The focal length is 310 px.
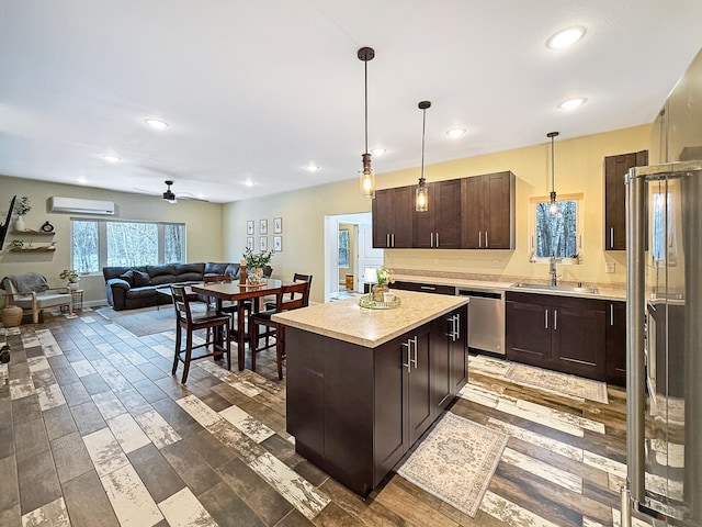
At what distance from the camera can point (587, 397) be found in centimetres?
290

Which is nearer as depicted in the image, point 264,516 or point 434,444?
point 264,516

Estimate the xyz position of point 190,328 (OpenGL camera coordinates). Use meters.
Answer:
(-1.69, -0.69, -3.24)

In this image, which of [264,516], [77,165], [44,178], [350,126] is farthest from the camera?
[44,178]

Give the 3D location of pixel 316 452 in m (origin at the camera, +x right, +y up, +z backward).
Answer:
(-0.23, -1.23, -2.00)

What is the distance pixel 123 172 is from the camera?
5594mm

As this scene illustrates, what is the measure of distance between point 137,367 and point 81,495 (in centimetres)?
203

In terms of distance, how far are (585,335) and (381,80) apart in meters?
3.26

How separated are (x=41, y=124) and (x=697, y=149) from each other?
203 inches

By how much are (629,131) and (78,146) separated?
22.4 ft

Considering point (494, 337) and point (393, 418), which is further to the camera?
point (494, 337)

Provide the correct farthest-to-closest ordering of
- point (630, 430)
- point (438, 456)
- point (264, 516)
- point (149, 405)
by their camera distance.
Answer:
1. point (149, 405)
2. point (438, 456)
3. point (264, 516)
4. point (630, 430)

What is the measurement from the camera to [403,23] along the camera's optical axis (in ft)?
6.12

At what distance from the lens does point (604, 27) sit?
1881 millimetres

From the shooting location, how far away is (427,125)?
3408mm

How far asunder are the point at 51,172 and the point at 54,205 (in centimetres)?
110

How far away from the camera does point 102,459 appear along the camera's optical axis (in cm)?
207

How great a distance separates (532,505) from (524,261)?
120 inches

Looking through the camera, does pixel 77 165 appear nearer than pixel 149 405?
No

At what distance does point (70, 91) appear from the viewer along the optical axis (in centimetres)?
267

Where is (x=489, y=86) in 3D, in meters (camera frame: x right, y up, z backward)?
(1.17, 1.49, -2.58)

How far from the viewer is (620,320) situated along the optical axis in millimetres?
3059

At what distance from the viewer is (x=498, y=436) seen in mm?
2332
